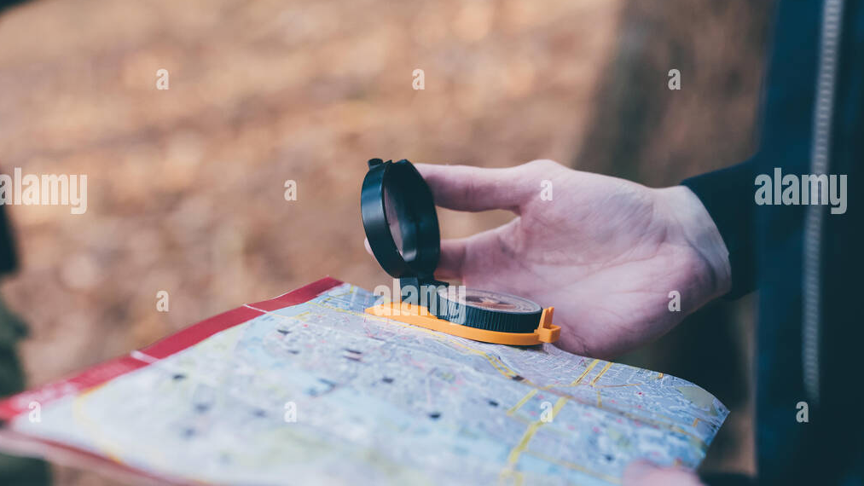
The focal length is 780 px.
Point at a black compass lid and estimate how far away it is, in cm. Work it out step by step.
Location: (400, 220)
Edge pixels: (385, 159), (416, 279)
Apparent size = √((416 - 385)² + (279 - 159)²) = 124 px
Real size ≈ 6.2 cm
Distance from the camera = focal length × real size / apparent size = 780 × 6.2 / 124 = 39.0 cm
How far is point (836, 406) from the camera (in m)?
0.25
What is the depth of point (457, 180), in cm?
40.8
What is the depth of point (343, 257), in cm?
57.1
